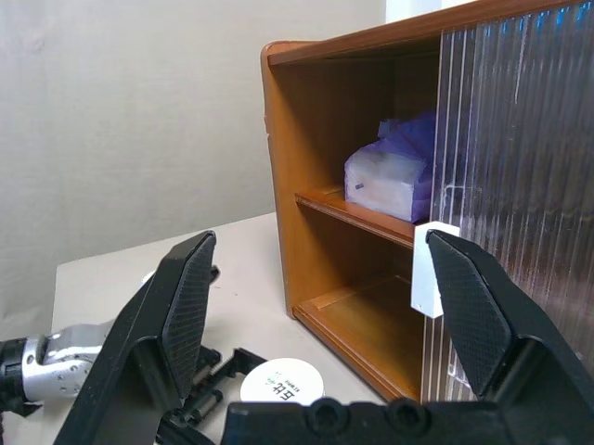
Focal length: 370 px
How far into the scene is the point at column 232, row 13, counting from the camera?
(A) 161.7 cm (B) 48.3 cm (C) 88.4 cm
C
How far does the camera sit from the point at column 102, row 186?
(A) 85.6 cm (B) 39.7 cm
A
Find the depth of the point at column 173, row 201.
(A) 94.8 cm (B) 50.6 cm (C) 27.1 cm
A
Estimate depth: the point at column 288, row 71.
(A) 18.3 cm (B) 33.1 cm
B
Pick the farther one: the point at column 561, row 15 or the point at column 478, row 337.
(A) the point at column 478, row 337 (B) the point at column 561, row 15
B
